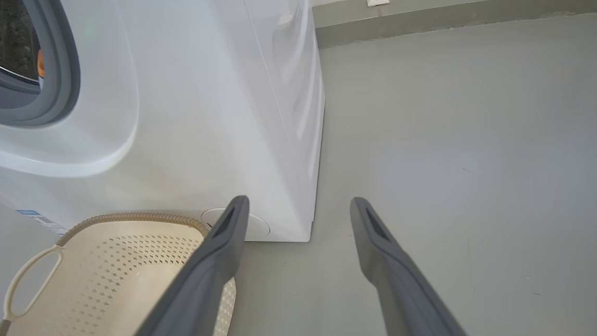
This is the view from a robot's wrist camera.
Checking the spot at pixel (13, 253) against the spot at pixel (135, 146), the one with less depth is the spot at pixel (135, 146).
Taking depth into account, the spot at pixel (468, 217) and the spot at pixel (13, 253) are 99.8 cm apart.
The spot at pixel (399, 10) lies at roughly 78.2 cm from the camera.
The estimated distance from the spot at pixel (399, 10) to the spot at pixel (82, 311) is 106.3 cm.
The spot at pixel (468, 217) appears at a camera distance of 40.6 cm.
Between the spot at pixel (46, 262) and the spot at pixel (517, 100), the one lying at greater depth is the spot at pixel (517, 100).
